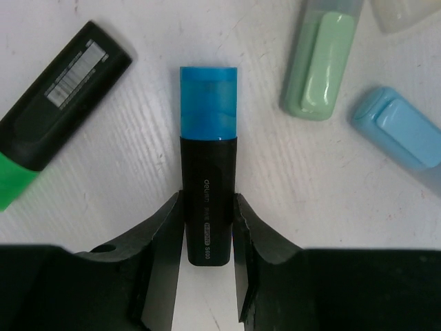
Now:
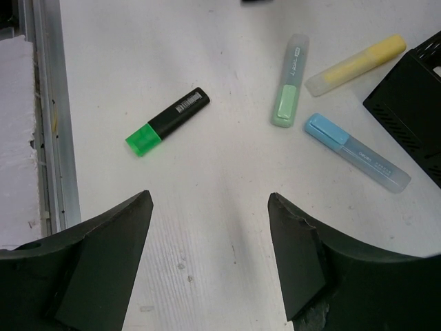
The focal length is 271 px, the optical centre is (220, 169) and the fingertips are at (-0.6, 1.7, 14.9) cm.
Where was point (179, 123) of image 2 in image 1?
[68, 131]
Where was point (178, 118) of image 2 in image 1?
[59, 120]
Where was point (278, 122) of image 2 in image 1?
[300, 114]
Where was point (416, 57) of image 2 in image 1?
out of view
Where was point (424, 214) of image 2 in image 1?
out of view
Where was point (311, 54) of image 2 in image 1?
out of view
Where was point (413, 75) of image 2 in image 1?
out of view
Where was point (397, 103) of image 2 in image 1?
out of view
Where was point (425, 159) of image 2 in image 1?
out of view
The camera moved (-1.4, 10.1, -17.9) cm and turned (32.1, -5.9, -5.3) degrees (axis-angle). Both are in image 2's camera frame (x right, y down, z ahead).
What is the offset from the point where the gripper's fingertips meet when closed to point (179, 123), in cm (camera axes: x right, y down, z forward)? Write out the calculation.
In image 1: (68, 131)
Lens distortion: small
Corrected for the turn = (68, 131) rotated by (-32.1, 5.9, 5.3) degrees = (91, 274)
Disparity in y = 274 − 123 = 151 px
Pixels from centre = 274 − 169 = 105 px
Depth = (focal length × move down − pixels from centre × move ahead) / disparity = (271 × 10.1 − 105 × (-17.9)) / 151 = (2737.1 − (-1879.5)) / 151 = 4616.6 / 151 = 30.6 cm
Right of the camera = (x − centre x) × depth / focal length = (179 − 220) × 30.6 / 271 = -4.6 cm
Down from the camera = (y − centre y) × depth / focal length = (123 − 169) × 30.6 / 271 = -5.2 cm
Offset = (right, down, depth) − fingertips = (-4.6, -5.2, 30.6) − (-0.6, 1.7, 14.9) = (-4.0, -6.9, 15.7) cm
Between the fingers? no
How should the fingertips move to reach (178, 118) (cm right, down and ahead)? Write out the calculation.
In image 1: (59, 120)
Lens distortion: small
Corrected for the turn = (59, 120) rotated by (-32.1, 5.9, 5.3) degrees = (87, 262)
Disparity in y = 262 − 118 = 144 px
Pixels from centre = 262 − 169 = 93 px
Depth = (focal length × move down − pixels from centre × move ahead) / disparity = (271 × 10.1 − 93 × (-17.9)) / 144 = (2737.1 − (-1664.7)) / 144 = 4401.8 / 144 = 30.6 cm
Right of the camera = (x − centre x) × depth / focal length = (178 − 220) × 30.6 / 271 = -4.7 cm
Down from the camera = (y − centre y) × depth / focal length = (118 − 169) × 30.6 / 271 = -5.8 cm
Offset = (right, down, depth) − fingertips = (-4.7, -5.8, 30.6) − (-0.6, 1.7, 14.9) = (-4.1, -7.5, 15.7) cm
Between the fingers? no
